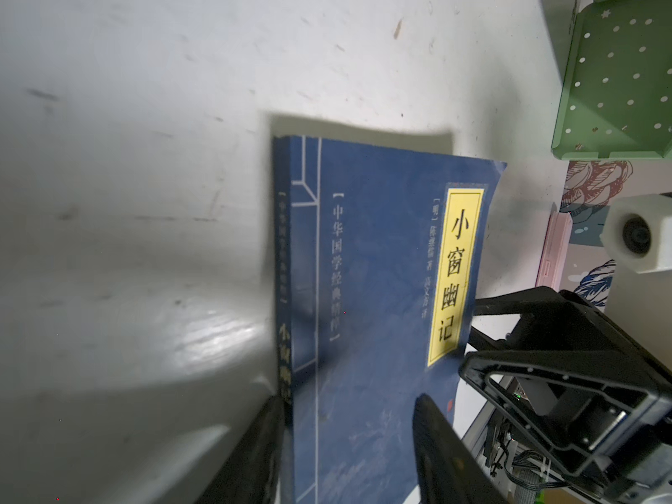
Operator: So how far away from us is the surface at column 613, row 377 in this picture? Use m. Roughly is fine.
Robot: Roughly 0.13 m from the viewpoint.
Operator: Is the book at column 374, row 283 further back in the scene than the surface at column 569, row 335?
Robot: No
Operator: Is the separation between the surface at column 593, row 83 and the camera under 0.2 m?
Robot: No
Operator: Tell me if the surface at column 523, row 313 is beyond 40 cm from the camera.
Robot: No
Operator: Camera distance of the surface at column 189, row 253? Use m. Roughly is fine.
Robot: The surface at column 189, row 253 sits about 0.07 m away.
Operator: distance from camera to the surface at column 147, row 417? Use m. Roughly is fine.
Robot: It's 0.07 m away.
